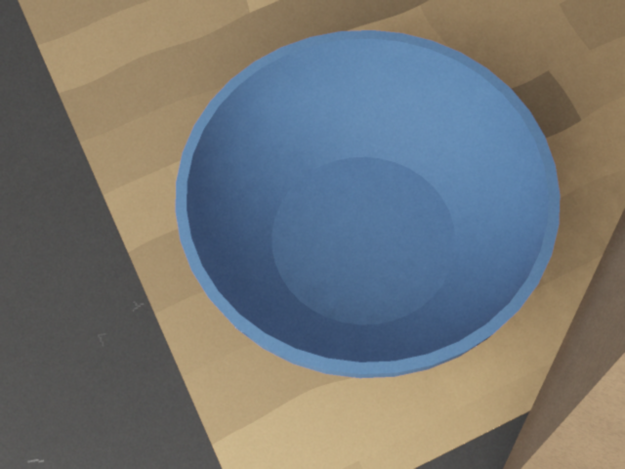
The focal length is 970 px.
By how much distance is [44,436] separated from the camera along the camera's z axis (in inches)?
10.71

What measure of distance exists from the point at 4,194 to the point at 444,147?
0.14 metres

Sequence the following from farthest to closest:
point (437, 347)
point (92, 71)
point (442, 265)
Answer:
1. point (92, 71)
2. point (442, 265)
3. point (437, 347)

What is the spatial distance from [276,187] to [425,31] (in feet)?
0.26

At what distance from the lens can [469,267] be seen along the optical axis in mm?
281

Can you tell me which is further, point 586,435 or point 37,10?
point 37,10

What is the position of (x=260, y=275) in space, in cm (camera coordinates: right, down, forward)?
(-1.5, 1.2, 28.1)

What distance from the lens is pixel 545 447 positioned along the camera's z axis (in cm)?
18.7

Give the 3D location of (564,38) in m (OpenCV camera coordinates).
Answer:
(0.084, -0.065, 0.322)

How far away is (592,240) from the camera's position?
0.958ft

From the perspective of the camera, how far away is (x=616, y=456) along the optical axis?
0.17m

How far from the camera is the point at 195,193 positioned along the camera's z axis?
10.61 inches

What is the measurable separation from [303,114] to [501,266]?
75 mm

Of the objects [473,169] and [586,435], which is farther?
[473,169]

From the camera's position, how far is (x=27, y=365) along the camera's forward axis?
0.920ft

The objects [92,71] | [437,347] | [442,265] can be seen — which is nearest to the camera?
[437,347]

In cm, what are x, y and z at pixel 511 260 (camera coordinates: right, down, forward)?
(5.5, 0.7, 26.9)

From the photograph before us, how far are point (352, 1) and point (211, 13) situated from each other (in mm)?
48

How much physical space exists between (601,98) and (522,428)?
0.372 ft

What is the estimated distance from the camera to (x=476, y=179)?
0.946ft

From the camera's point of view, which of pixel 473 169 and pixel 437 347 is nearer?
pixel 437 347

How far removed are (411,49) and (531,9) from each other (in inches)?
2.71

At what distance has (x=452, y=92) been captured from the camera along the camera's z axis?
285 millimetres
